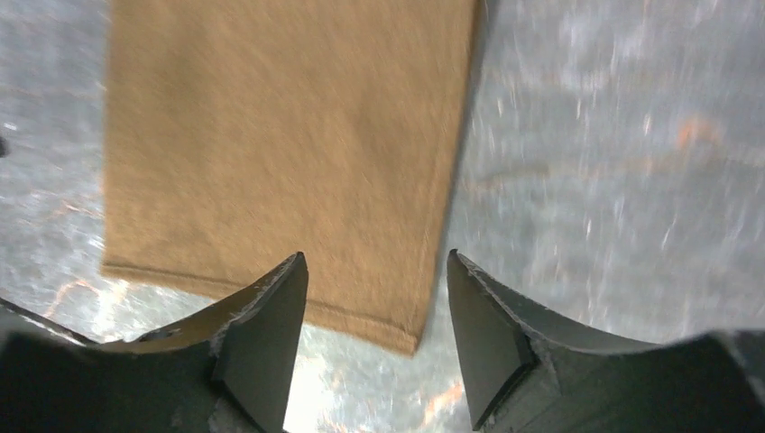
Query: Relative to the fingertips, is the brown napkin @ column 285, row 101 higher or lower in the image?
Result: Higher
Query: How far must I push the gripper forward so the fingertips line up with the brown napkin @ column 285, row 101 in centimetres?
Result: 13.1 cm
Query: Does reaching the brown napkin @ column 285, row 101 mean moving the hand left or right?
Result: Left
